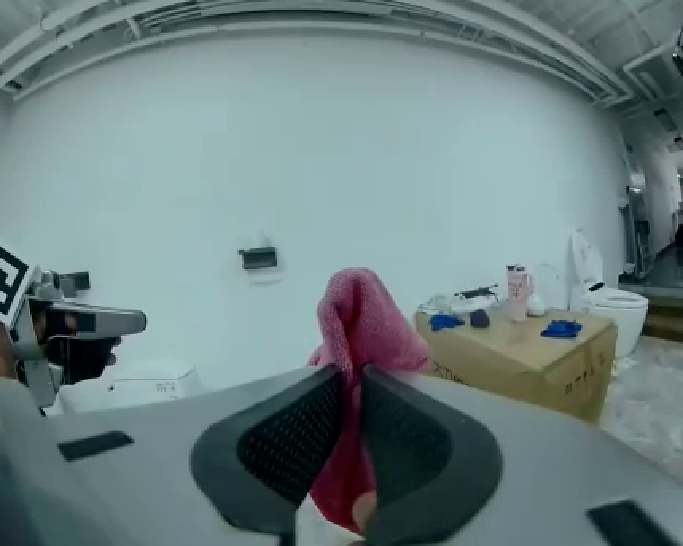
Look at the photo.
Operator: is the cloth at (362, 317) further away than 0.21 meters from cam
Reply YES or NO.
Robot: NO.
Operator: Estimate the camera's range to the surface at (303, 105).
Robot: About 1.064 meters.
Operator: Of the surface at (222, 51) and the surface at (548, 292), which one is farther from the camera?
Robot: The surface at (548, 292).
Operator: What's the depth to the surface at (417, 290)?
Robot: About 1.245 meters.
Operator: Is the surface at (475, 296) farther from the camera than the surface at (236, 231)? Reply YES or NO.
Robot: YES.
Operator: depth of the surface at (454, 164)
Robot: About 1.223 meters.
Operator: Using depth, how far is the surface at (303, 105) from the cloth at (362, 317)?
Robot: About 1.311 meters.
